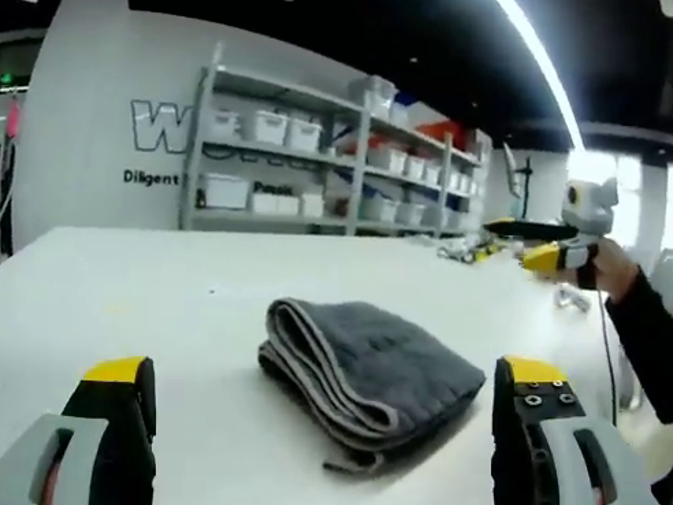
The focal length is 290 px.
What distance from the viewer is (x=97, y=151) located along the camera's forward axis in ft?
5.60

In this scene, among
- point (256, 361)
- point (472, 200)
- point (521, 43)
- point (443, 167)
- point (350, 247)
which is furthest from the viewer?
point (472, 200)

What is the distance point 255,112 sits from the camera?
1.97 metres

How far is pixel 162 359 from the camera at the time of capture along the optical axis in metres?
0.26

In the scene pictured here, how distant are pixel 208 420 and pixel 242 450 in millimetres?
43

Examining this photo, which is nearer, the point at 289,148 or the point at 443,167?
the point at 289,148

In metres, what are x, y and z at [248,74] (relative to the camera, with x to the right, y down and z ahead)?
(-0.665, -1.358, 1.849)

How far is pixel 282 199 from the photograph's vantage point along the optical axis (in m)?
2.63

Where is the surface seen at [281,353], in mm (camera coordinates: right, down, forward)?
(-49, 92, 247)

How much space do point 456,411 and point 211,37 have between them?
3.12 meters

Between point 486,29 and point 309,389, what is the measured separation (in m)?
3.25

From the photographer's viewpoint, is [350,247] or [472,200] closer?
[350,247]

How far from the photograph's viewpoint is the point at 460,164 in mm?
4283

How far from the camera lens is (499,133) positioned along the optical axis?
471.5 centimetres

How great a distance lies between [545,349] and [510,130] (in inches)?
218.55

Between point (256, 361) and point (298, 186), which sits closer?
point (256, 361)

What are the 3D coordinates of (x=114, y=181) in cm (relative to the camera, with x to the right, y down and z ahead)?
(-189.1, -58.2, 188.8)

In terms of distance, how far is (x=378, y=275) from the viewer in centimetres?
75.4

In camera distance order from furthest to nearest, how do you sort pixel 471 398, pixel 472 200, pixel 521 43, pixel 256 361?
pixel 472 200 → pixel 521 43 → pixel 256 361 → pixel 471 398

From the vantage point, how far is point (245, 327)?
373 mm

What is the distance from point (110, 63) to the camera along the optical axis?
1.50 metres

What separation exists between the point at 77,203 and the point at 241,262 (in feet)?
7.28

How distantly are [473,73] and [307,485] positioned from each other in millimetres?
4012
